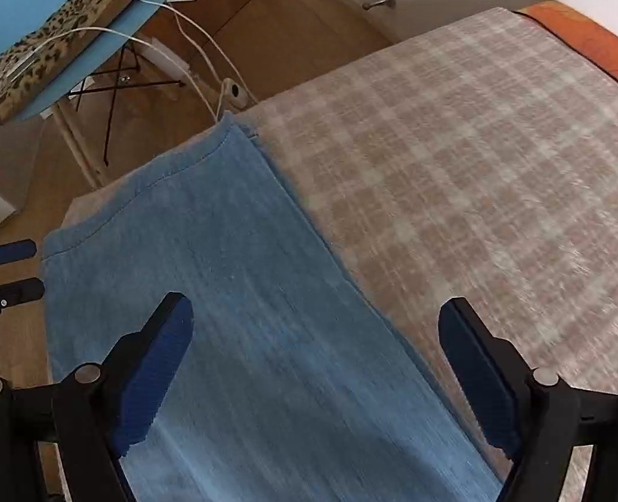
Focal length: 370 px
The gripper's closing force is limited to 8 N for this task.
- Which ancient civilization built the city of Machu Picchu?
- The Inca civilization.
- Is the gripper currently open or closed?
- It is open.
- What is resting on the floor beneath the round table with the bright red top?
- The visible raised surface is light blue, not bright red.
- I wonder if the checked blanket at x=520, y=196 is further away from the camera than the spot at x=15, y=201. Yes or no?
- no
- Give the depth of the spot at x=225, y=473 relative to the camera.
- 0.169 m
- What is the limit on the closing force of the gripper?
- 8 N
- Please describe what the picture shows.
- A gripper is positioned above a piece of blue fabric lying on a plaid-covered surface, with white cables and a wooden floor visible in the background.
